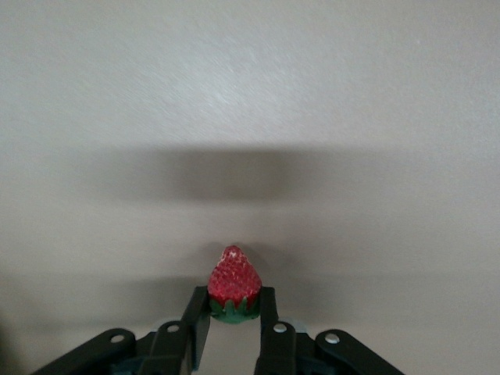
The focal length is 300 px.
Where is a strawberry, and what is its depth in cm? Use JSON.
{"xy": [235, 283], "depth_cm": 14.2}
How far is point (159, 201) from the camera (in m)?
0.160
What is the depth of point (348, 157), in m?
0.157
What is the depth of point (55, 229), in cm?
16.2
